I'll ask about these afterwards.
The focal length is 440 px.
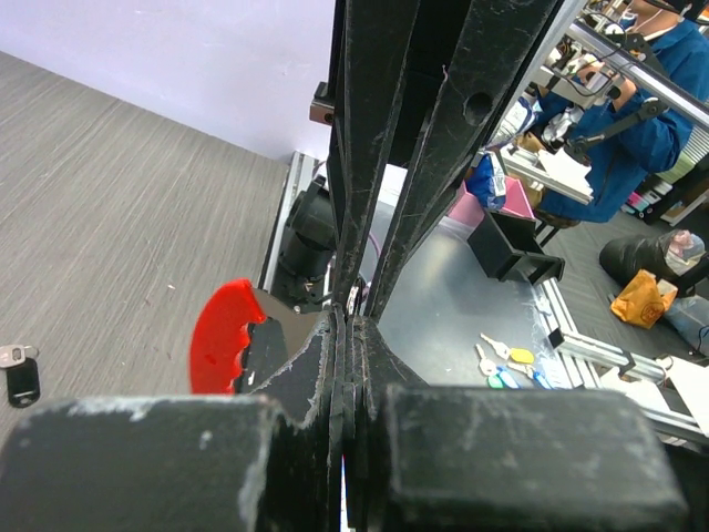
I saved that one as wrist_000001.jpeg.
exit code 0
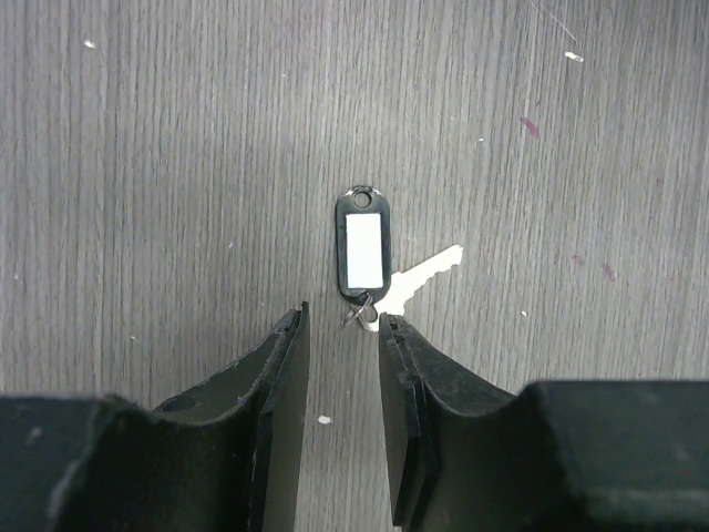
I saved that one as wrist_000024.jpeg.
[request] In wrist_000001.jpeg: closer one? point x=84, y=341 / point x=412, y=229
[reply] point x=412, y=229
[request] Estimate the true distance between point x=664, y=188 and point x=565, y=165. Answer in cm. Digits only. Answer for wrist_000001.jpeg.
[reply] 354.8
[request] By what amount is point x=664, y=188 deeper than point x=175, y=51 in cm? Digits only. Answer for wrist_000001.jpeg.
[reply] 333.7
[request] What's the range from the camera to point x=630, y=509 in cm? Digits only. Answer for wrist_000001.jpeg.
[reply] 3.0
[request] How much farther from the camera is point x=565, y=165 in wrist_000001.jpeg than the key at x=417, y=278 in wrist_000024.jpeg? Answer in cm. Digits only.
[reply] 114.0
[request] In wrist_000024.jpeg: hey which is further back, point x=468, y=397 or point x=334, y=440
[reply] point x=334, y=440
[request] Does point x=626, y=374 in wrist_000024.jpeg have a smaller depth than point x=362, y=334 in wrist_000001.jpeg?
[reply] Nope
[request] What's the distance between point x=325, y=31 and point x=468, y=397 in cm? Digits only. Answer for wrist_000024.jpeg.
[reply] 15.4
